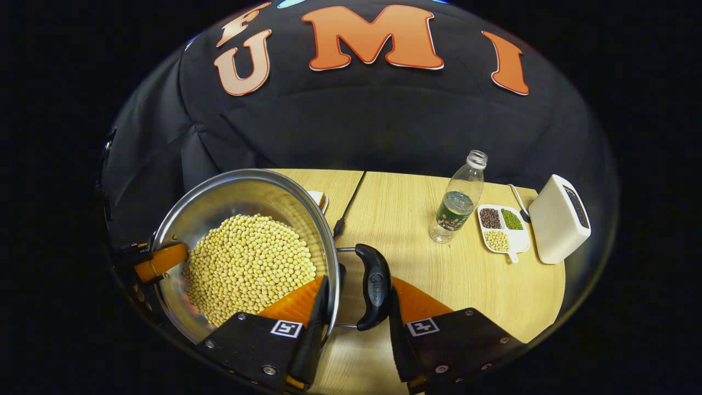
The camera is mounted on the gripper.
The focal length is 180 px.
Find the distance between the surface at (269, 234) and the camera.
~0.205 metres
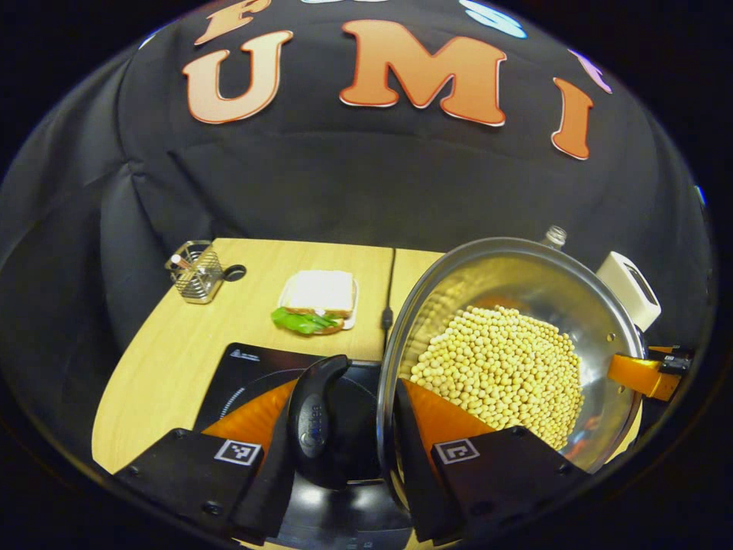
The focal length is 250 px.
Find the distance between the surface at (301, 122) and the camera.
~0.377 metres
